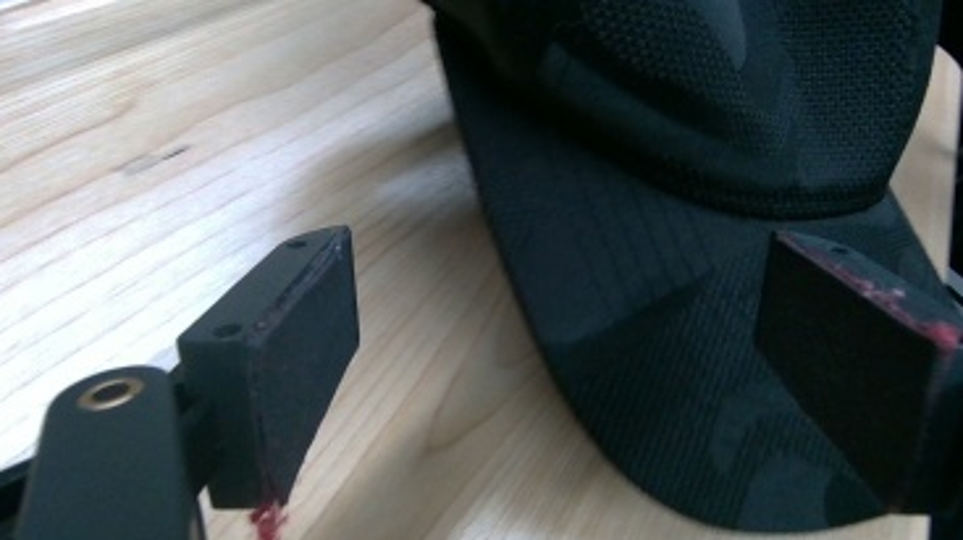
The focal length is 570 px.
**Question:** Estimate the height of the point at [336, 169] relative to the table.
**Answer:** 0 millimeters

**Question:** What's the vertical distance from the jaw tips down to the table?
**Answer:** 57 millimeters

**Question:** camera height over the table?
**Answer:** 146 millimeters

